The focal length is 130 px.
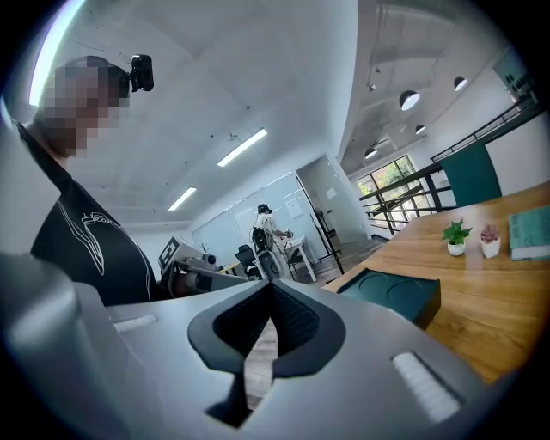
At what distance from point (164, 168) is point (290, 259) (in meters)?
3.950

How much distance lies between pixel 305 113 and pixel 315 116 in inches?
10.37

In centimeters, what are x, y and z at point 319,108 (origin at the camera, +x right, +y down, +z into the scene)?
(103.1, -249.8, 237.8)

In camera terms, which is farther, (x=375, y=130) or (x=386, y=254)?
(x=375, y=130)

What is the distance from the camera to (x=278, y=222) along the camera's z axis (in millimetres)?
3344

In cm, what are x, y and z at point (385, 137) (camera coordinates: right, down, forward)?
(425.6, -308.2, 358.4)

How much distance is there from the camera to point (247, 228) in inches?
144.48

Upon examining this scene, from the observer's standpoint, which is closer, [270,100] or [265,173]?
[270,100]

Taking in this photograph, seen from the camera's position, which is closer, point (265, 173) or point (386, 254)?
point (386, 254)

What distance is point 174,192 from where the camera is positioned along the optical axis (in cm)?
369.7

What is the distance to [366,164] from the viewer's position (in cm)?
486.5

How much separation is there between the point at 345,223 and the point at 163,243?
18.013ft

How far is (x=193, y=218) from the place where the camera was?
458.2 centimetres

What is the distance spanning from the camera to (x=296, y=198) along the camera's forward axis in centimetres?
322.2

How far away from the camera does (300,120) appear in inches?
111.71

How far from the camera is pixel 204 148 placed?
2.803 metres

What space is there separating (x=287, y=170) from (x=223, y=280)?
347.2 cm
